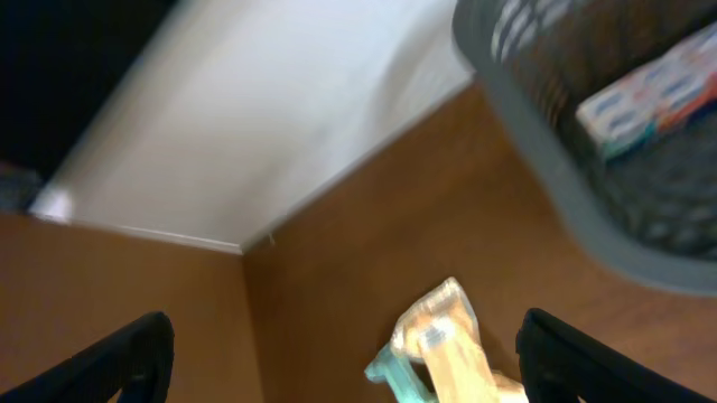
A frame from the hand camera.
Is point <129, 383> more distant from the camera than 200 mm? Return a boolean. False
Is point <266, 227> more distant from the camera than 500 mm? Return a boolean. True
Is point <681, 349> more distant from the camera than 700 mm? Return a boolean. False
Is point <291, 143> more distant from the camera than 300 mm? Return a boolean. True
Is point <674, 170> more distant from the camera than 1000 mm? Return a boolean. False
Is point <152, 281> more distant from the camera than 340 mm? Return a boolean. True
